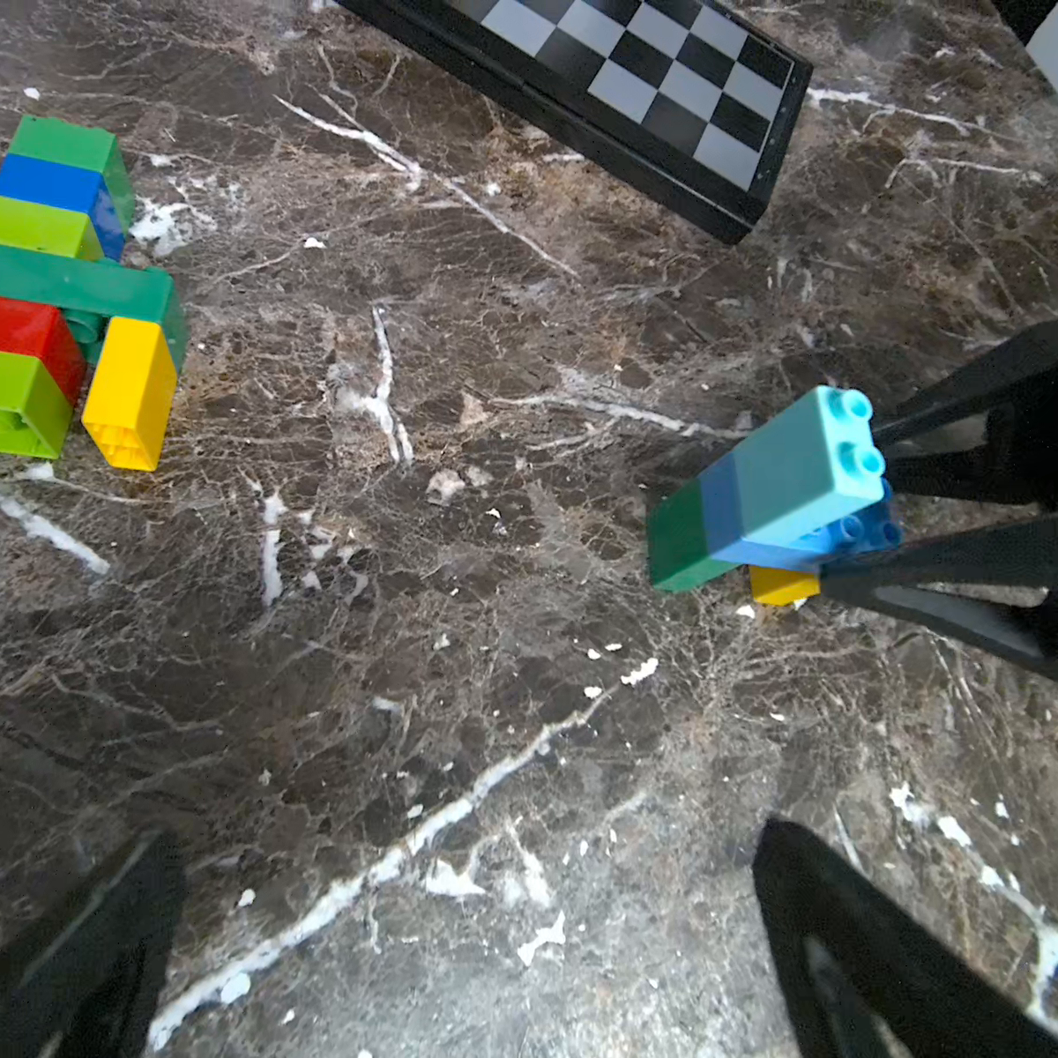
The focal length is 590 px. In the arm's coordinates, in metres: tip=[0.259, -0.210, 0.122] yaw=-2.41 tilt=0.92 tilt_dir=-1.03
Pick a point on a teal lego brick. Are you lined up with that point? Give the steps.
Teal lego brick: pixel (801, 475)
Spot straight below the gripper: (379, 823)
Gap right in the picture: about 0.109 m
Gap up in the picture: about 0.087 m
Picture right, in the arm's axes = (cos(yaw), sin(yaw)) = (cos(-2.41), sin(-2.41)) = (-0.744, -0.668)
Picture up, in the arm's axes = (-sin(yaw), cos(yaw)) = (0.668, -0.744)
Move = gap right * picture right + gap up * picture up = 0.109 * (-0.744, -0.668) + 0.087 * (0.668, -0.744) = (-0.023, -0.138) m
Target = tip + move = (0.259, -0.210) + (-0.023, -0.138) = (0.236, -0.348) m
Distance to move = sqrt((-0.023)^2 + (-0.138)^2) = 0.140 m
Lined up (within 0.02 m)? 0.140 >= 0.02, so no
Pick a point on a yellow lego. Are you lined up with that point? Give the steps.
Yellow lego: pixel (131, 394)
Spot straight below the gripper: (379, 823)
Gap right in the picture: about -0.091 m
Gap up in the picture: about 0.118 m
Picture right, in the arm's axes = (cos(yaw), sin(yaw)) = (cos(-2.41), sin(-2.41)) = (-0.744, -0.668)
Picture up, in the arm's axes = (-sin(yaw), cos(yaw)) = (0.668, -0.744)
Move = gap right * picture right + gap up * picture up = -0.091 * (-0.744, -0.668) + 0.118 * (0.668, -0.744) = (0.147, -0.027) m
Target = tip + move = (0.259, -0.210) + (0.147, -0.027) = (0.406, -0.237) m
Distance to move = sqrt(0.147^2 + (-0.027)^2) = 0.149 m
Lined up (within 0.02 m)? 0.149 >= 0.02, so no
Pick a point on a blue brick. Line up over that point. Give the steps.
Blue brick: pixel (55, 185)
Spot straight below the gripper: (379, 823)
Gap right in the picture: about -0.130 m
Gap up in the picture: about 0.193 m
Picture right, in the arm's axes = (cos(yaw), sin(yaw)) = (cos(-2.41), sin(-2.41)) = (-0.744, -0.668)
Picture up, in the arm's axes = (-sin(yaw), cos(yaw)) = (0.668, -0.744)
Move = gap right * picture right + gap up * picture up = -0.130 * (-0.744, -0.668) + 0.193 * (0.668, -0.744) = (0.226, -0.057) m
Target = tip + move = (0.259, -0.210) + (0.226, -0.057) = (0.485, -0.267) m
Distance to move = sqrt(0.226^2 + (-0.057)^2) = 0.233 m
Lined up before moving (within 0.02 m)? 0.233 >= 0.02, so no
